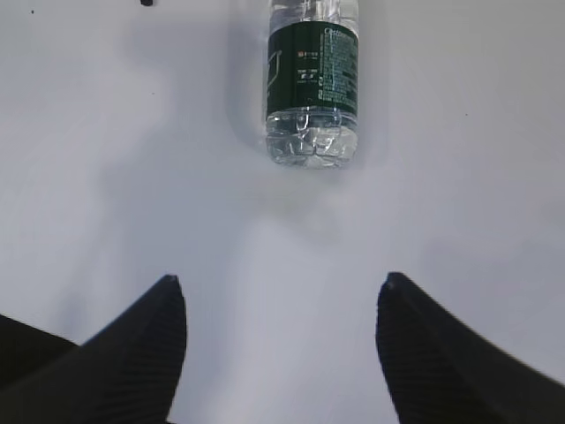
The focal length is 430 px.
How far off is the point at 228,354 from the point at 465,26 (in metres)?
0.302

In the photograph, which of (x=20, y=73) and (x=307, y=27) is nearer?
(x=307, y=27)

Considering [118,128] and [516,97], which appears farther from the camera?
[516,97]

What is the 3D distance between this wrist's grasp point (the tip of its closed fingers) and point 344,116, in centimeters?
16.4

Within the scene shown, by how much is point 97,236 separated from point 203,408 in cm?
13.3

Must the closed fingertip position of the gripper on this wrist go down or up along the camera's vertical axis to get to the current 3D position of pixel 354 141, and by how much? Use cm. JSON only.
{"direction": "up", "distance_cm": 5.9}

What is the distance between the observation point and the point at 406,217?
317 millimetres

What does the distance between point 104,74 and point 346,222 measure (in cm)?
19.9

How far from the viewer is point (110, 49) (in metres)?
0.306

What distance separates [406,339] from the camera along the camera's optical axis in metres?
0.097

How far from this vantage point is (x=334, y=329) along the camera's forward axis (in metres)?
0.301

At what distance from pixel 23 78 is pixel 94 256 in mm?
131

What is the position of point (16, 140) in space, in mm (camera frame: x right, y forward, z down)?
(-178, 291, -37)

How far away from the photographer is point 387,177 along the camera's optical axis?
0.319 m

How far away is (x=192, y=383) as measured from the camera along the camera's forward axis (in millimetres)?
287

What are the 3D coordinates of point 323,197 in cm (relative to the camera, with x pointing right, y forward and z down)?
(2.8, 31.1, 0.1)

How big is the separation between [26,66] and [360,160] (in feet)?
0.790

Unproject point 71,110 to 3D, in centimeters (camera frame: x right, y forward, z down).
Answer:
(-14.5, 29.8, -5.8)

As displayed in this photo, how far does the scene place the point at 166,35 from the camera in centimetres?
31.2

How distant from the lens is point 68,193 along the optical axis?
291 mm

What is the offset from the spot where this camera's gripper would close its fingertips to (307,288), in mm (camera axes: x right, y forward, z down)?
(17, 181, 39)

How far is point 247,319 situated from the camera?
0.295 meters

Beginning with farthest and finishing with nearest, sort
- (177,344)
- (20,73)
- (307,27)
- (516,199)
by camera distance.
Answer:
(516,199) > (20,73) > (307,27) > (177,344)

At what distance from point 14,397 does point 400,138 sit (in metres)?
0.296

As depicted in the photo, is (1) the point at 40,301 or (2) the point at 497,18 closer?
(1) the point at 40,301

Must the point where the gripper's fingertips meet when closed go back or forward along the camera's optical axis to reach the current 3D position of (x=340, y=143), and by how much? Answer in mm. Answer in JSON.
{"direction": "forward", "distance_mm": 143}

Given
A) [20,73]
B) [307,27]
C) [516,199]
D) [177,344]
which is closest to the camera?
[177,344]
